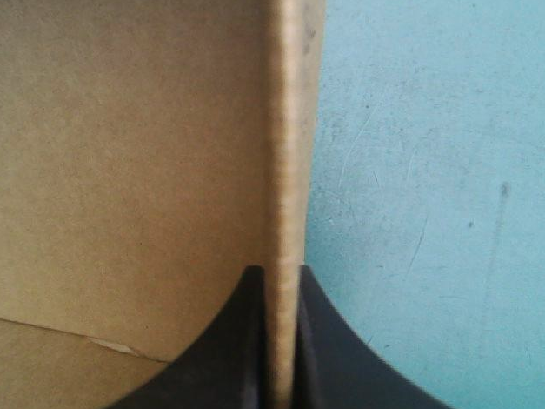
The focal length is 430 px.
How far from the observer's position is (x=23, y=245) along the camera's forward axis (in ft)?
0.64

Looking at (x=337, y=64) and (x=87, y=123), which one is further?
(x=337, y=64)

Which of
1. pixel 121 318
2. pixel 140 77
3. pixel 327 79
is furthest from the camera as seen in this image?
pixel 327 79

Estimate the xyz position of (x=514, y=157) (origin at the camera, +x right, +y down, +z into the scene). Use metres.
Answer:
(0.182, -0.036, 0.326)

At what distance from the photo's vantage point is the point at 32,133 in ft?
0.59

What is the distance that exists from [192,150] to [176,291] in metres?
0.06

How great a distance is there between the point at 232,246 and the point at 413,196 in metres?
0.19

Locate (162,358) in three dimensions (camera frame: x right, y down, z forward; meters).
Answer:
(-0.050, 0.070, 0.201)

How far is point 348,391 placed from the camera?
0.217ft

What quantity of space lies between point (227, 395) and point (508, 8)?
0.38m

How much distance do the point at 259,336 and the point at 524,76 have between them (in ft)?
1.10

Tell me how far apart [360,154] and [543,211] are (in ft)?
0.46

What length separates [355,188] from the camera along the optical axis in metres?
0.33

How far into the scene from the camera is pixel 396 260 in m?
0.32

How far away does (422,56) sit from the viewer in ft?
1.09

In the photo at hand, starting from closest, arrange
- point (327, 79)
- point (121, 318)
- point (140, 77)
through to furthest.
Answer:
point (140, 77) < point (121, 318) < point (327, 79)

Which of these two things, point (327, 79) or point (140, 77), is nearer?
point (140, 77)

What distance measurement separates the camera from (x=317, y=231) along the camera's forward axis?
12.77 inches

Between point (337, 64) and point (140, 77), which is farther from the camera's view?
point (337, 64)

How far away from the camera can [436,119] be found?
0.33 metres

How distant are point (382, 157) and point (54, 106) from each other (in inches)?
9.08

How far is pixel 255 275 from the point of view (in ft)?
0.37

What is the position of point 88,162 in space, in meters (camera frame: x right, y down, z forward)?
(-0.077, -0.018, 0.181)
